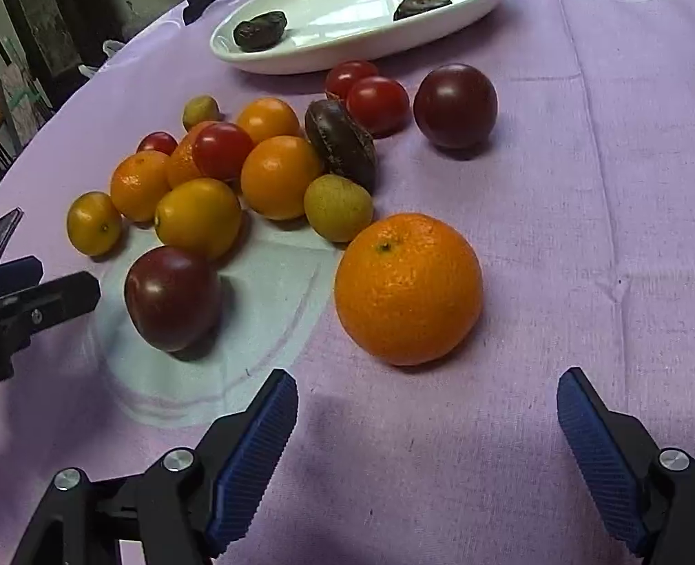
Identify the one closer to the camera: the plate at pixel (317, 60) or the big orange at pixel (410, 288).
big orange

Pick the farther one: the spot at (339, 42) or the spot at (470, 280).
spot at (339, 42)

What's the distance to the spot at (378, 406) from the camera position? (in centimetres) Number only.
13

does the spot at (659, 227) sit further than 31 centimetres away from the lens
No

